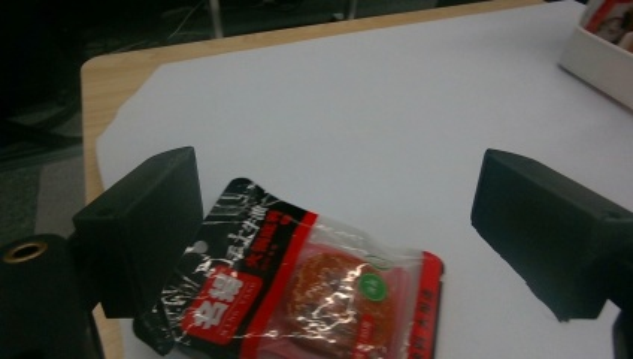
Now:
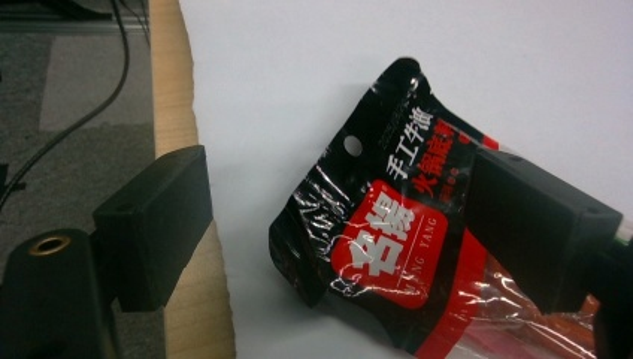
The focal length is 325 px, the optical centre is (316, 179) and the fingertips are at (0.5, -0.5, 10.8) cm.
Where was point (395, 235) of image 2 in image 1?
[226, 299]
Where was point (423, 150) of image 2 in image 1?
[257, 235]
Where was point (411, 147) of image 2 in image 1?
[247, 236]
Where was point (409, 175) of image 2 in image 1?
[245, 256]
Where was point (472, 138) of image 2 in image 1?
[293, 218]
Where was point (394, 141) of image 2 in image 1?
[234, 235]
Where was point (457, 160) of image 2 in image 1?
[279, 238]
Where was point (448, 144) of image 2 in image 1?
[274, 227]
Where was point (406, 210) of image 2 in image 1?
[237, 280]
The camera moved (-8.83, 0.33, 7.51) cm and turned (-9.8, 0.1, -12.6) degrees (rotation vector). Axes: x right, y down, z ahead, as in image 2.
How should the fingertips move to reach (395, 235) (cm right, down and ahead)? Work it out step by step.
Match in image 1: (226, 299)
Lens distortion: small
With the camera's turn undone = (226, 299) rotated by (9.8, -0.1, 12.6) degrees = (212, 218)
Parallax in x = 212 - 395 = -183 px
Pixels from centre = 212 - 316 = -104 px
Depth = (focal length · move right - pixels from centre · move ahead) / parallax = (325 · (-8.83) - (-104) · 7.51) / (-183) = (-2869.75 - (-781.04)) / (-183) = -2088.71 / (-183) = 11.4 cm
Right of the camera = (x - centre x) · depth / focal length = (395 - 316) · 11.4 / 325 = 2.8 cm
Down from the camera = (y - centre y) · depth / focal length = (235 - 179) · 11.4 / 325 = 2.0 cm
Offset = (right, down, depth) - fingertips = (2.8, 2.0, 11.4) - (0.5, -0.5, 10.8) = (2.3, 2.5, 0.6) cm
If I closed now, would that point be between the fingertips? no
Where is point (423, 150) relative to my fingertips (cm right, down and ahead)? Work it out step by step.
Match in image 1: (257, 235)
Lens distortion: small
With the camera's turn undone = (257, 235) rotated by (9.8, -0.1, 12.6) degrees = (252, 165)
Parallax in x = 252 - 423 = -171 px
Pixels from centre = 252 - 316 = -64 px
Depth = (focal length · move right - pixels from centre · move ahead) / parallax = (325 · (-8.83) - (-64) · 7.51) / (-171) = (-2869.75 - (-480.64)) / (-171) = -2389.11 / (-171) = 14.0 cm
Right of the camera = (x - centre x) · depth / focal length = (423 - 316) · 14.0 / 325 = 4.6 cm
Down from the camera = (y - centre y) · depth / focal length = (150 - 179) · 14.0 / 325 = -1.2 cm
Offset = (right, down, depth) - fingertips = (4.6, -1.2, 14.0) - (0.5, -0.5, 10.8) = (4.1, -0.7, 3.2) cm
If I closed now, would that point be between the fingertips? no
